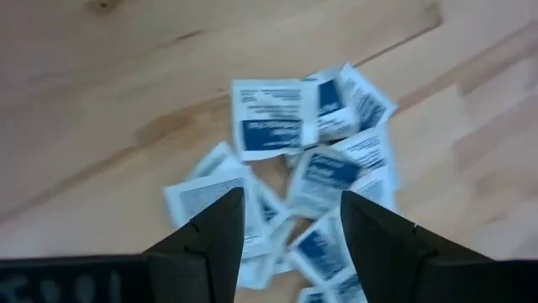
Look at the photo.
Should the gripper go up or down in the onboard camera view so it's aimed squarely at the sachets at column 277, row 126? up
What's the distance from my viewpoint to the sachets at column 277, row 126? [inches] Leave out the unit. 6
